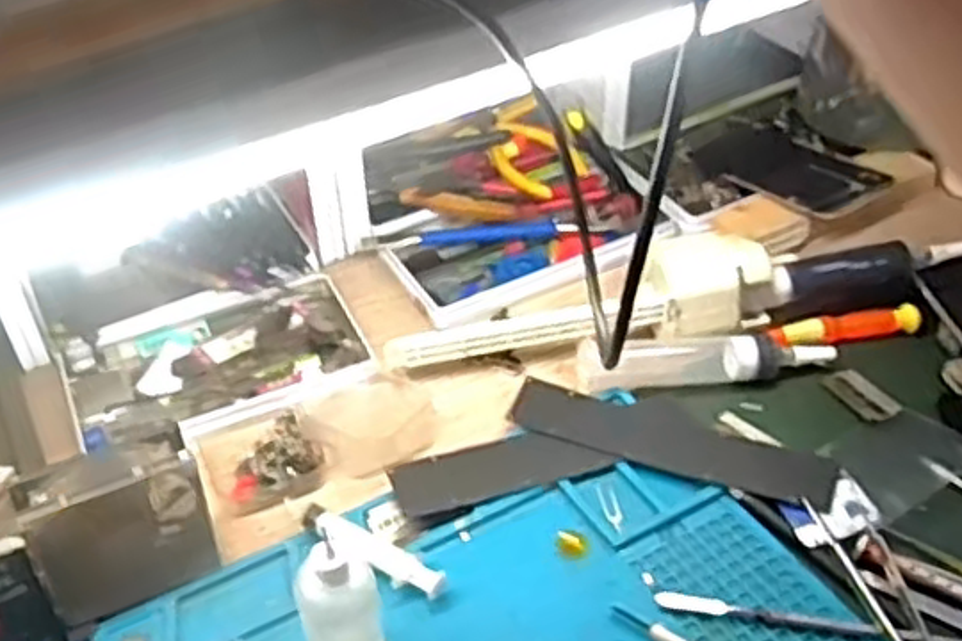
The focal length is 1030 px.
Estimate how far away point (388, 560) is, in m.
0.504
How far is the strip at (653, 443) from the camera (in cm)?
54.9
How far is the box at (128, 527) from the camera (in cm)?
48.7
